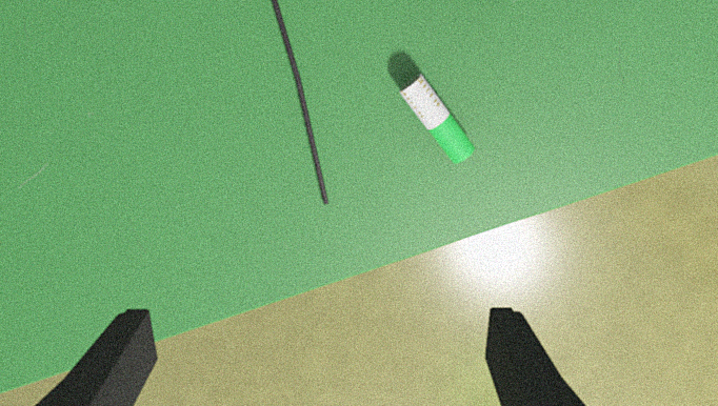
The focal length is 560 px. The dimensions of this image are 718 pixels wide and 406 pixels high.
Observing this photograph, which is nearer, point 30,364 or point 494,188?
point 494,188

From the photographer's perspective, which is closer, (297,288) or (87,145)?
(87,145)

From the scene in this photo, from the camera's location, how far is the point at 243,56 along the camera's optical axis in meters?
0.29

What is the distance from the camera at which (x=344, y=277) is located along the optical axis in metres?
0.34

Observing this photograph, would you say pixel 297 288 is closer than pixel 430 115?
No

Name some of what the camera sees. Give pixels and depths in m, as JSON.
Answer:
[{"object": "battery", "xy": [437, 119], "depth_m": 0.294}]

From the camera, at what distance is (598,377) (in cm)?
126.6

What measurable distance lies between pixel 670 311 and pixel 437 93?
1140 mm

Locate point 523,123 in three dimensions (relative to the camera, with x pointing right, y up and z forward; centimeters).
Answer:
(9.0, 4.3, 31.1)

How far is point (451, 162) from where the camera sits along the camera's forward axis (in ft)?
1.04

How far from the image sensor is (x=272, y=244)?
0.33 meters

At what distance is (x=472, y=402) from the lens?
1283 mm

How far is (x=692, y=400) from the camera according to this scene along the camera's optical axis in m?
1.30

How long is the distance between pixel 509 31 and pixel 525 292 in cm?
97.1

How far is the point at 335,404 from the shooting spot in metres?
1.28

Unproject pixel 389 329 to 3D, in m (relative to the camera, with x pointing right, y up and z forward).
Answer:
(0.065, -0.273, 1.207)

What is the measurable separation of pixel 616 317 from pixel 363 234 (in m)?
1.06

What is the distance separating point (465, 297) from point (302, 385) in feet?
1.37
